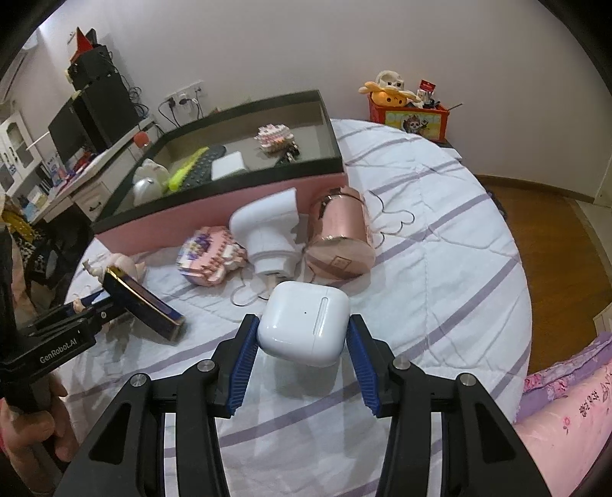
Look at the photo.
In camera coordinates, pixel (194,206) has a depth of 18 cm.
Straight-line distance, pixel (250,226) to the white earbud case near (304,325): 8 cm.
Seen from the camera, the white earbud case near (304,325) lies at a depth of 10 cm.
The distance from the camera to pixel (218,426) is 11 cm.
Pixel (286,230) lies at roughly 15 cm from the camera.
